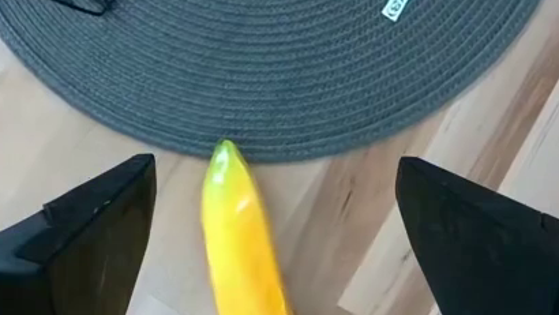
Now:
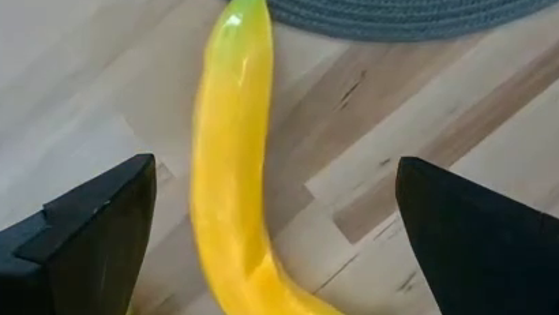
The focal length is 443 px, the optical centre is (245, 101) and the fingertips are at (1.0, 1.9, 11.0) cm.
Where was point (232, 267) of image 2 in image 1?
out of view
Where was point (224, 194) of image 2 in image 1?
out of view
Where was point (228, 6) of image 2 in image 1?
[209, 166]
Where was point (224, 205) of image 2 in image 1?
out of view
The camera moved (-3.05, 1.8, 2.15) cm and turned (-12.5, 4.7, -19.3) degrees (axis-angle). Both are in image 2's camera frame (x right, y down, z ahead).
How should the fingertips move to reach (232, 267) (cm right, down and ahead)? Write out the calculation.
In image 1: out of view, so can't triangulate
Depth ~ 19.8 cm
Right of the camera = (x - centre x) * depth / focal length = (232 - 245) * 19.8 / 443 = -0.6 cm
Down from the camera = (y - centre y) * depth / focal length = (267 - 101) * 19.8 / 443 = 7.4 cm
From the fingertips = (right, down, depth) - fingertips = (-0.6, 7.4, 19.8) - (1.0, 1.9, 11.0) = (-1.6, 5.5, 8.8) cm
If I closed now, would that point be between the fingertips? no
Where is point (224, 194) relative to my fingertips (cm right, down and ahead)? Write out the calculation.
In image 1: out of view, so can't triangulate
Depth ~ 19.3 cm
Right of the camera = (x - centre x) * depth / focal length = (224 - 245) * 19.3 / 443 = -0.9 cm
Down from the camera = (y - centre y) * depth / focal length = (194 - 101) * 19.3 / 443 = 4.1 cm
From the fingertips = (right, down, depth) - fingertips = (-0.9, 4.1, 19.3) - (1.0, 1.9, 11.0) = (-1.9, 2.2, 8.3) cm
If I closed now, would that point be between the fingertips? no
